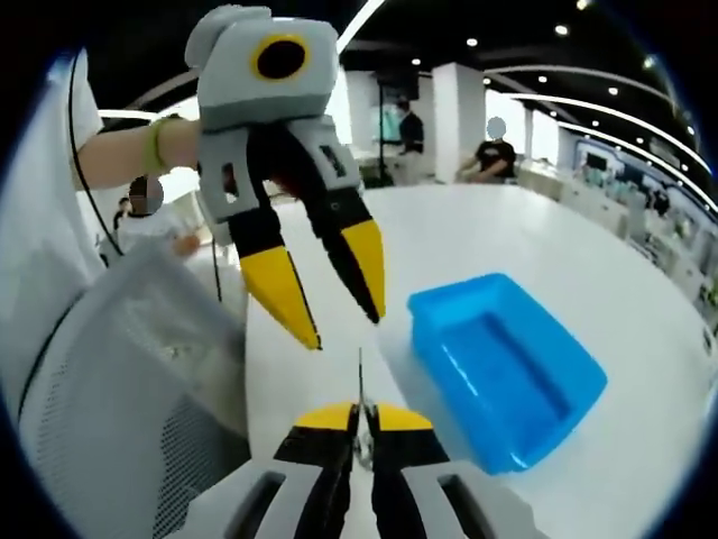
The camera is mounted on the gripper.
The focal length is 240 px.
(1) what is distance of the surface at (227, 451) to the camera
No need to be exact. Tell me briefly.
Solution: Roughly 14 cm.
(2) Is the surface at (362, 477) located more distant from the camera compared to the surface at (324, 447)? True or false?
Solution: true
(3) As seen in the photo, which lies farther from the camera: the surface at (399, 158) or the surface at (356, 282)? Answer in a sentence.
Solution: The surface at (399, 158) is more distant.
(4) Are the camera and the surface at (517, 243) separated by more than 17 cm? True or false?
Solution: true
(5) Along the viewing direction, how far away is the surface at (508, 224)? No need to be exact. Answer in a sentence.
Solution: I'd say 50 cm.
(6) Distance between the surface at (399, 158) and the surface at (227, 451) please
No need to be exact. Tell me briefly.
Solution: Around 236 cm.
(7) What's the spatial distance between the surface at (517, 243) and the surface at (324, 447)? No need to be exact. Answer in a sentence.
Solution: I get 50 cm.
